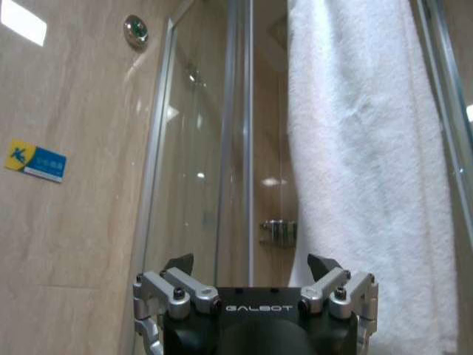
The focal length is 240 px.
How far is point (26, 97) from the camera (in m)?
0.66
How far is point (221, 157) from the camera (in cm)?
62.3
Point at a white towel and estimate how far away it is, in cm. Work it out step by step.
Pixel: (362, 163)
Opposite edges: (297, 186), (445, 166)
Apparent span = √((445 − 297)² + (186 − 166)²) = 149 px
True span ≈ 25.0 cm
Depth = focal length × true span ÷ apparent span = 240 × 25.0 ÷ 149 = 40.3 cm
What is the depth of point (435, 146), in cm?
41.8
